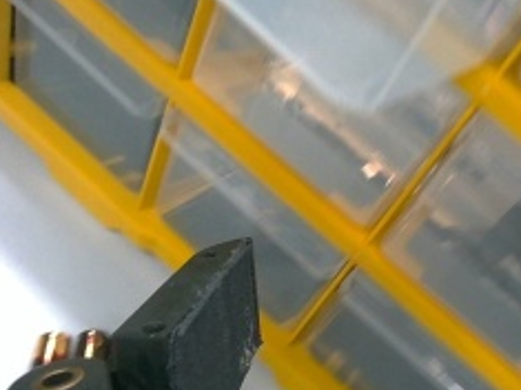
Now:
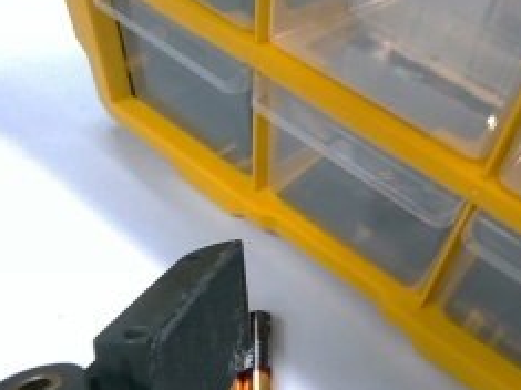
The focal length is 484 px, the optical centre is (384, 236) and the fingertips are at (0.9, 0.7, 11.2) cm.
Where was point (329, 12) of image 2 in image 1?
[248, 62]
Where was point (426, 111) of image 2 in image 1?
[327, 176]
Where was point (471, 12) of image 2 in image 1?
[378, 103]
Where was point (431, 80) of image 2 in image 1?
[334, 148]
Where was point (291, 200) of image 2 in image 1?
[175, 224]
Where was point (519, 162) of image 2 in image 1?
[399, 235]
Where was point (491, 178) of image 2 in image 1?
[373, 245]
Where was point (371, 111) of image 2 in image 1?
[276, 164]
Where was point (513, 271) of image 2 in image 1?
[377, 325]
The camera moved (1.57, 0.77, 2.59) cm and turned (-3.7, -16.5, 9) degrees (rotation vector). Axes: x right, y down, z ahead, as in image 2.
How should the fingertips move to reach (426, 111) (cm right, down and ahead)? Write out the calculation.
In image 1: (327, 176)
Lens distortion: small
Without the rotation = (327, 176) rotated by (3.7, 16.5, -9) degrees = (456, 142)
Disparity in y = 142 - 111 = 31 px
Pixels from centre = 142 - 236 = -94 px
Depth = (focal length × move down - pixels from centre × move ahead) / disparity = (484 × 0.77 - (-94) × 2.59) / 31 = (372.68 - (-243.46)) / 31 = 616.14 / 31 = 19.9 cm
Right of the camera = (x - centre x) × depth / focal length = (426 - 384) × 19.9 / 484 = 1.7 cm
Down from the camera = (y - centre y) × depth / focal length = (111 - 236) × 19.9 / 484 = -5.1 cm
Offset = (right, down, depth) - fingertips = (1.7, -5.1, 19.9) - (0.9, 0.7, 11.2) = (0.8, -5.8, 8.7) cm
Between the fingers? no
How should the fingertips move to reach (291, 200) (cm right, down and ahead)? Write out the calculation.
In image 1: (175, 224)
Lens distortion: small
Without the rotation = (175, 224) rotated by (3.7, 16.5, -9) degrees = (323, 215)
Disparity in x = 323 - 291 = 32 px
Pixels from centre = 323 - 384 = -61 px
Depth = (focal length × move right - pixels from centre × move ahead) / disparity = (484 × 1.57 - (-61) × 2.59) / 32 = (759.88 - (-157.99)) / 32 = 917.87 / 32 = 28.7 cm
Right of the camera = (x - centre x) × depth / focal length = (291 - 384) × 28.7 / 484 = -5.5 cm
Down from the camera = (y - centre y) × depth / focal length = (200 - 236) × 28.7 / 484 = -2.1 cm
Offset = (right, down, depth) - fingertips = (-5.5, -2.1, 28.7) - (0.9, 0.7, 11.2) = (-6.4, -2.8, 17.5) cm
Between the fingers? no
